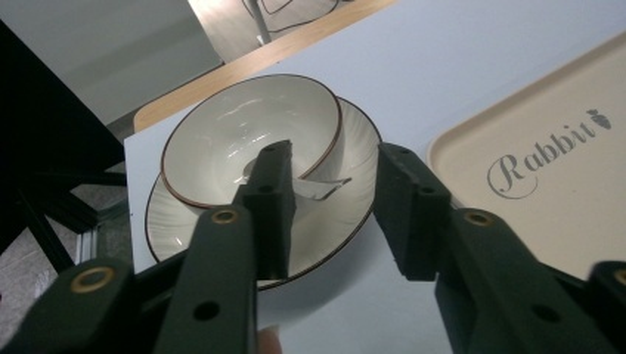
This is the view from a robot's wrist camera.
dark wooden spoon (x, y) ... Not in the image
pixel x=115, y=152 observed depth ... 105 centimeters
bowl pixel ... x=251, y=126
